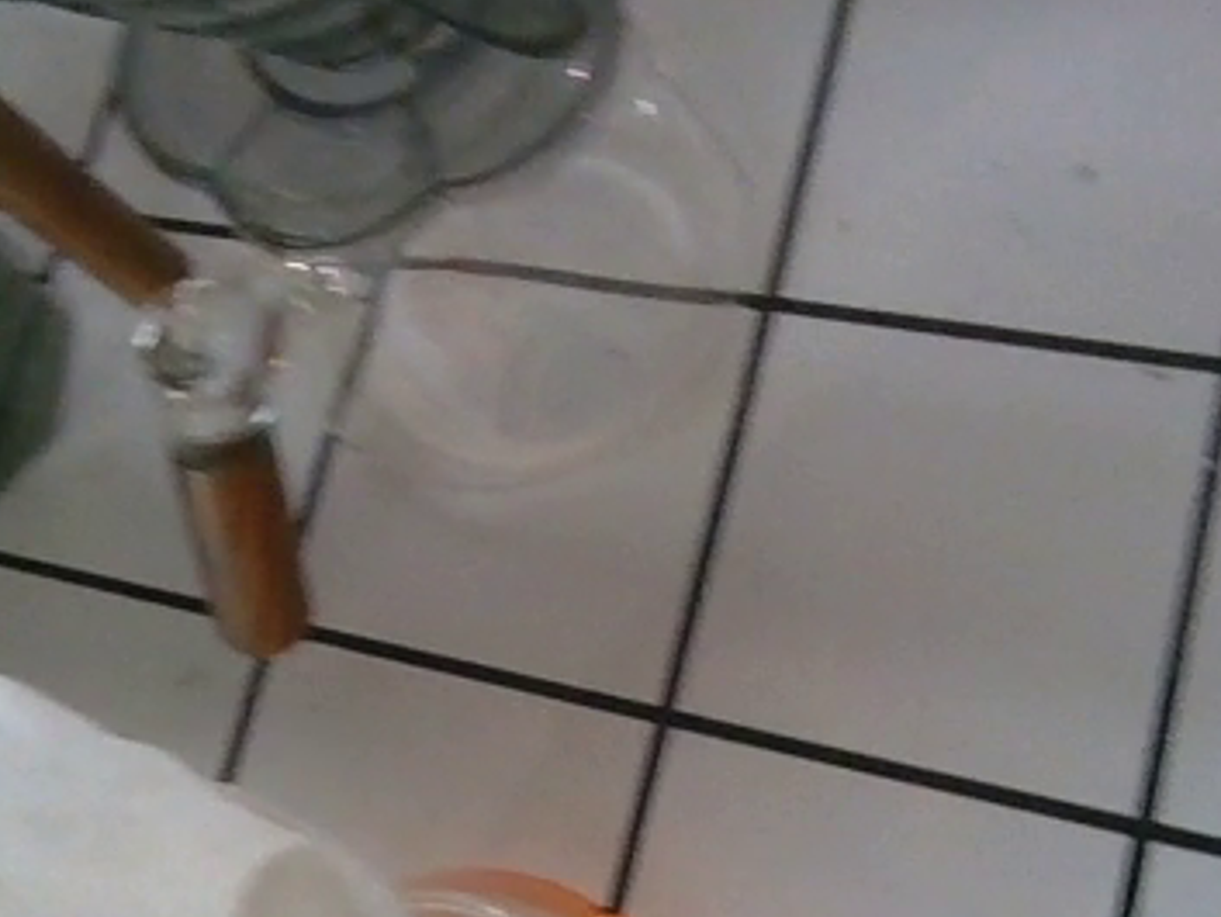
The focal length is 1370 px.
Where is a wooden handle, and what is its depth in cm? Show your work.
Position in the image: (233, 482)
Endpoints: (198, 560), (295, 534)
Apparent size = √((295 − 198)² + (560 − 534)²) = 100 px
True size ≈ 2.0 cm
Depth = focal length × true size ÷ apparent size = 1370 × 2.0 ÷ 100 = 27.4 cm
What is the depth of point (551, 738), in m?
0.310
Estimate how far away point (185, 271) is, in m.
0.346
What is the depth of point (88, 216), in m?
0.312
